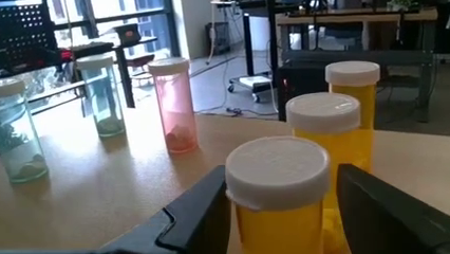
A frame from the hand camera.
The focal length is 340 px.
Q: Suppose the white cap at (x=277, y=175) and the pink bottle at (x=169, y=70) swapped positions. From the camera's view, which side of the pink bottle at (x=169, y=70) would the white cap at (x=277, y=175) sit on, right or left?
A: Left
Q: Would a leftward swipe starting at the white cap at (x=277, y=175), as seen by the camera, head toward the pink bottle at (x=169, y=70)?
A: Yes
